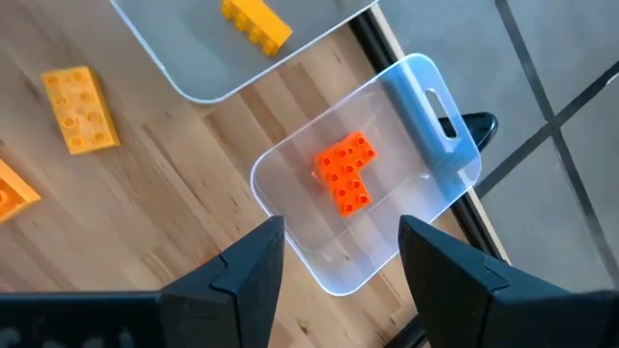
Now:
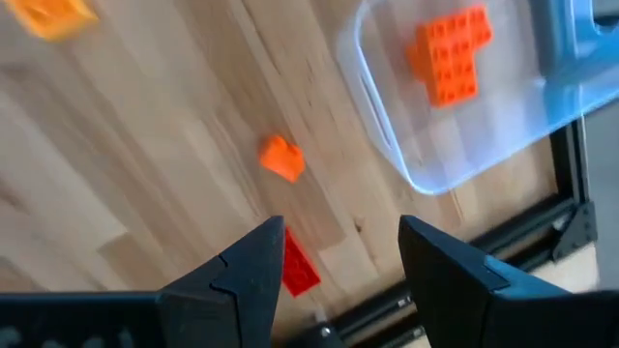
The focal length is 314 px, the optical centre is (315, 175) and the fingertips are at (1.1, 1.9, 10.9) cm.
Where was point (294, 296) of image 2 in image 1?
out of view
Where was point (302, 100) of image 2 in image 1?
[230, 227]
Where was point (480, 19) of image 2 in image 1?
[360, 143]
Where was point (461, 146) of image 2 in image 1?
[380, 236]
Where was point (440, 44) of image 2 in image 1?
[330, 170]
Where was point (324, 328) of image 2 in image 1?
out of view
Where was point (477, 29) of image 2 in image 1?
[360, 151]
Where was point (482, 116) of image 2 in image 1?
[390, 209]
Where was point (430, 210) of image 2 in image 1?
[368, 298]
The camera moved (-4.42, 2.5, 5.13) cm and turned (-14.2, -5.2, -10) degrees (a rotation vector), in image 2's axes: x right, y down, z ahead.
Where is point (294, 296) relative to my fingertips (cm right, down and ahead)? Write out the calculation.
Match in image 1: out of view, so can't triangulate
Depth ≈ 30.0 cm
Right of the camera = (x - centre x) · depth / focal length = (294 - 315) · 30.0 / 314 = -2.0 cm
Down from the camera = (y - centre y) · depth / focal length = (296 - 175) · 30.0 / 314 = 11.6 cm
Offset = (right, down, depth) - fingertips = (-2.0, 11.6, 30.0) - (1.1, 1.9, 10.9) = (-3.1, 9.7, 19.1) cm
Is that point where the fingertips would close? no
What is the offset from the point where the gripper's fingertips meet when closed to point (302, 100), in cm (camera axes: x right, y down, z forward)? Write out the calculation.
Match in image 1: (230, 227)
Lens distortion: small
With the camera's turn undone = (230, 227) rotated by (14.2, 5.2, 10) degrees = (259, 136)
Shift in x = 259 - 302 = -43 px
Pixels from centre = 259 - 315 = -56 px
Depth = (focal length · move right - pixels from centre · move ahead) / shift = (314 · (-4.42) - (-56) · 5.13) / (-43) = (-1387.88 - (-287.28)) / (-43) = -1100.6 / (-43) = 25.6 cm
Right of the camera = (x - centre x) · depth / focal length = (302 - 315) · 25.6 / 314 = -1.1 cm
Down from the camera = (y - centre y) · depth / focal length = (100 - 175) · 25.6 / 314 = -6.1 cm
Offset = (right, down, depth) - fingertips = (-1.1, -6.1, 25.6) - (1.1, 1.9, 10.9) = (-2.2, -8.0, 14.7) cm
Is that point where the fingertips would close? no
